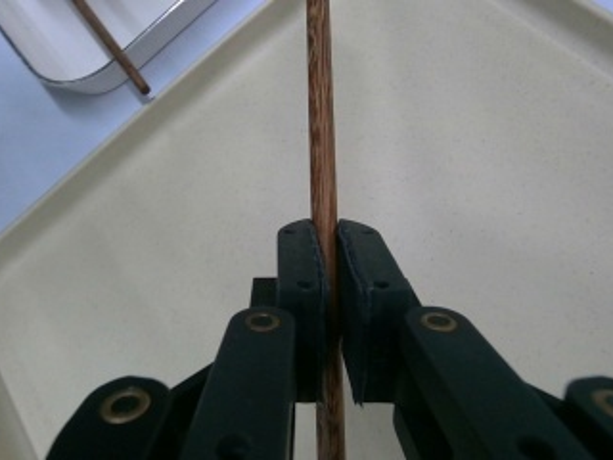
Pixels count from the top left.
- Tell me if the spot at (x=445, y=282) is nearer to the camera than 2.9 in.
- No
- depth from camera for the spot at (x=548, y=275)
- The depth is 5.3 in.
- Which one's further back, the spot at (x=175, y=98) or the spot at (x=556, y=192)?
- My answer is the spot at (x=175, y=98).
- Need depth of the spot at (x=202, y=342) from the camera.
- That's 6.0 in.
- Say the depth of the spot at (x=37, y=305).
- The depth is 6.6 in.
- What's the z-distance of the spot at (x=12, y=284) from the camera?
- Depth: 6.8 in.
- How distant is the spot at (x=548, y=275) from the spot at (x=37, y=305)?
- That's roughly 7.6 in.
